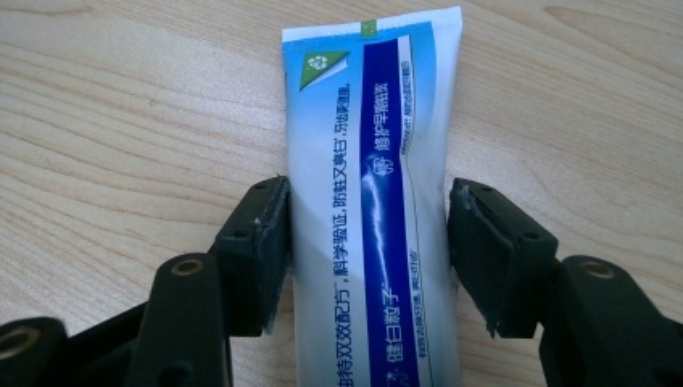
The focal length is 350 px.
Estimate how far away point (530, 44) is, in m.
0.13
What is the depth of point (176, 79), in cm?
11.9
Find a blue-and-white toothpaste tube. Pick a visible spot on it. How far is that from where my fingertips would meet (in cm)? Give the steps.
Where the fingertips would meet: pixel (368, 220), depth: about 11.2 cm
Blue-and-white toothpaste tube: pixel (371, 68), depth: about 10.2 cm
Ahead = object depth - fingertip depth = 10.2 - 11.2 = -1.0 cm
Right of the fingertips: about 0.0 cm
Down from the fingertips: about -4.5 cm
Straight-line distance = sqrt(ahead^2 + right^2 + down^2) = sqrt((-1.0)^2 + 0.0^2 + (-4.5)^2) = 4.6 cm
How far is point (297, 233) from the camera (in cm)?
8.2
